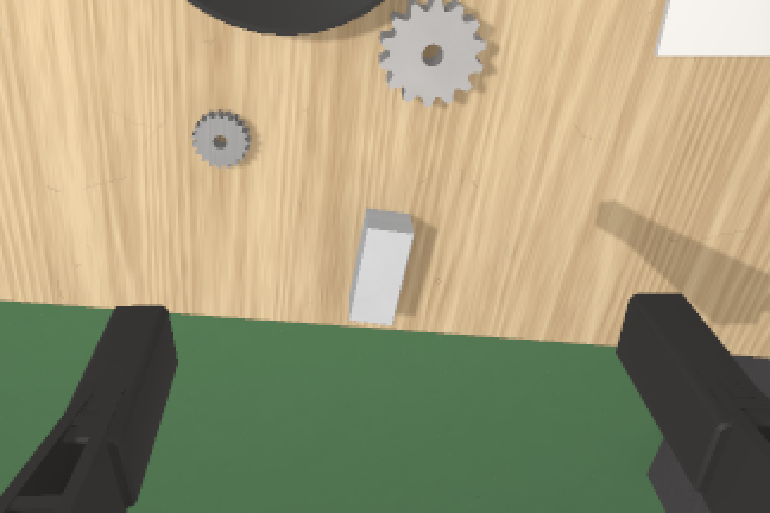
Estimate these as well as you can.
(1) Please say if the gear at <224, 129> is on the left or right of the tool.
Solution: left
(2) Which way is the gear at <443, 62>, left or right of the gripper jaws?
Solution: right
(3) how far to the box at <381, 267> from the fingertips
Report lengths in inches. Just the number.
Solution: 10.6
